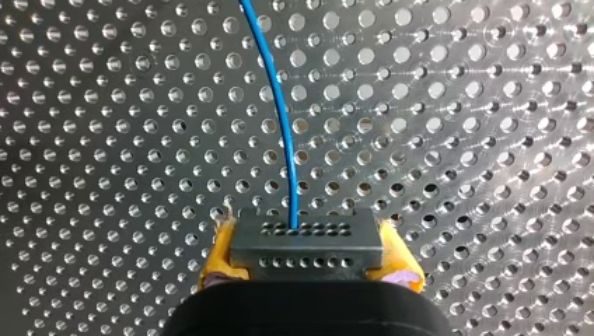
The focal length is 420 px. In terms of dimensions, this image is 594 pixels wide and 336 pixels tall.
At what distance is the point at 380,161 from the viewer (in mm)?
259

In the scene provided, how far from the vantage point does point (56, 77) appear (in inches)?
11.09

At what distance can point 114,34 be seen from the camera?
0.268 m

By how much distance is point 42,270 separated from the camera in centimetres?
32.9

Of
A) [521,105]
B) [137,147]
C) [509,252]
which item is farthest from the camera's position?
[137,147]

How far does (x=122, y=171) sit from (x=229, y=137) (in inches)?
3.24

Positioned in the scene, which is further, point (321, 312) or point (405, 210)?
point (405, 210)

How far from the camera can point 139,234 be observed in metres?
0.308

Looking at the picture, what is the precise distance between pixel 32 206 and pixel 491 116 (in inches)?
12.64

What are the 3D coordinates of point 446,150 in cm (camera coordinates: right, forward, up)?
(8.7, 25.1, 1.7)

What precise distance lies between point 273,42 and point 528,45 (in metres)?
0.141

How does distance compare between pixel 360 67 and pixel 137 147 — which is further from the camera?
pixel 137 147

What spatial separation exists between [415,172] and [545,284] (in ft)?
0.351

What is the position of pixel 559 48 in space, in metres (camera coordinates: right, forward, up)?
(0.139, 0.226, 0.070)

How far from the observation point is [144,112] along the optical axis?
0.277 m

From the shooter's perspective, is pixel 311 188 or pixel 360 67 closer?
pixel 360 67

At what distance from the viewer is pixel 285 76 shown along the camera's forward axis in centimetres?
25.7

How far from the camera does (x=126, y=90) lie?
27.5 cm

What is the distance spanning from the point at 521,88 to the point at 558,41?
1.15 inches

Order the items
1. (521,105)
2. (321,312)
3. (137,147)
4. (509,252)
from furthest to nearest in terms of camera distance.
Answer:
(137,147), (509,252), (521,105), (321,312)

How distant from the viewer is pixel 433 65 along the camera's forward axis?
23.9cm

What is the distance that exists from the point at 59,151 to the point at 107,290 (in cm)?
10.9

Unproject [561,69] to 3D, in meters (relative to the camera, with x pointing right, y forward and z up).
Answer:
(0.142, 0.229, 0.060)
